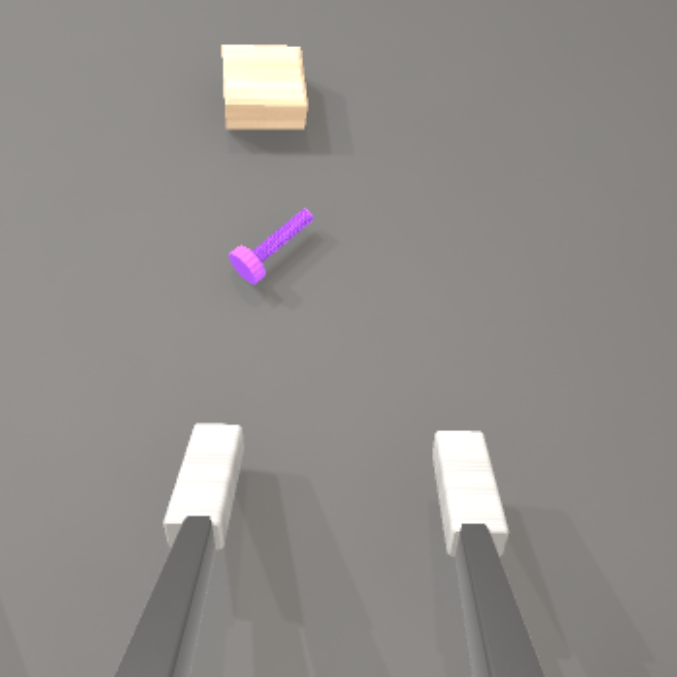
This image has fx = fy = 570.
**Question:** What is the distance between the point at [627, 483] and the block near [264, 88], measured point to point? No need to be exact.
**Answer:** About 13 cm, straight-line.

**Question:** What is the distance between the point at [379, 35] and the point at [115, 344], measured point to point? No need to be exact.
**Answer:** About 13 cm, straight-line.

**Question:** What is the distance between the bolt near [268, 249] and the point at [509, 2], measured point to point? No need to be exact.
**Answer:** About 13 cm, straight-line.

**Question:** What is the distance between the point at [538, 295] and the point at [324, 206], measured point to point? No need to be exact.
**Answer:** About 6 cm, straight-line.

